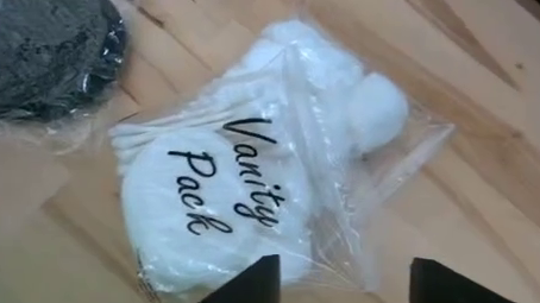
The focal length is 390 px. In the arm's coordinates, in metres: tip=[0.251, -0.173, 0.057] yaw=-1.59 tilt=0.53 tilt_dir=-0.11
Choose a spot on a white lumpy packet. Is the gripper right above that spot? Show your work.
White lumpy packet: pixel (236, 191)
Spot straight below the gripper: (322, 269)
Offset right in the picture ≈ -0.037 m
Offset up in the picture ≈ 0.029 m
Picture right, in the arm's axes = (cos(yaw), sin(yaw)) = (cos(-1.59), sin(-1.59)) = (-0.019, -1.000)
Picture up, in the arm's axes = (-sin(yaw), cos(yaw)) = (1.000, -0.019)
Move = offset right · picture right + offset up · picture up = -0.037 · (-0.019, -1.000) + 0.029 · (1.000, -0.019) = (0.030, 0.036) m
New position = tip + move = (0.251, -0.173) + (0.030, 0.036) = (0.281, -0.137) m
Distance to move = √(0.030² + 0.036²) = 0.047 m
Lined up (within 0.02 m)? 0.047 ≥ 0.02, so no
